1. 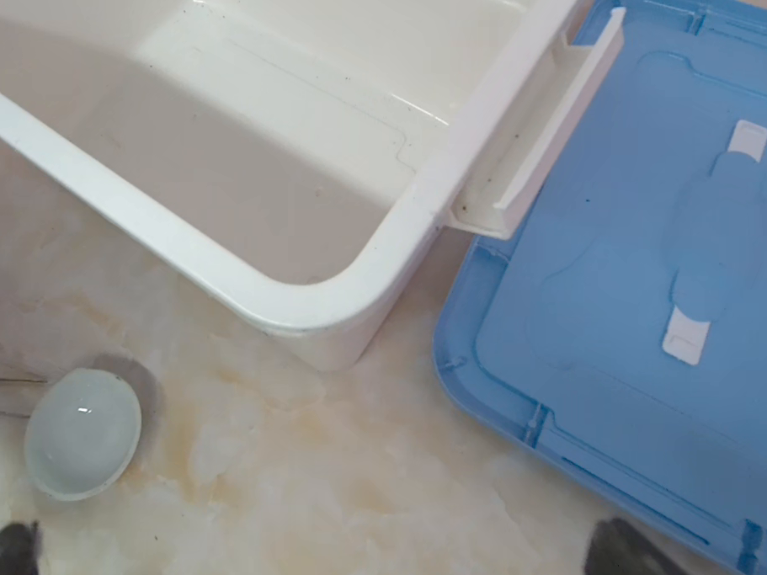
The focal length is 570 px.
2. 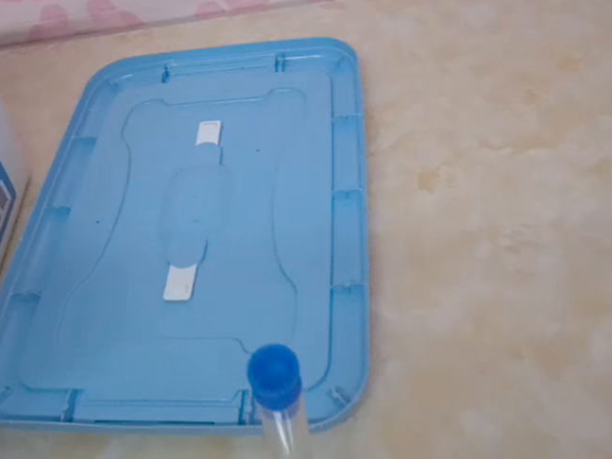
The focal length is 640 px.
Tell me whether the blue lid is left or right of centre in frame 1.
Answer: right
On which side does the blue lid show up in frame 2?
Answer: left
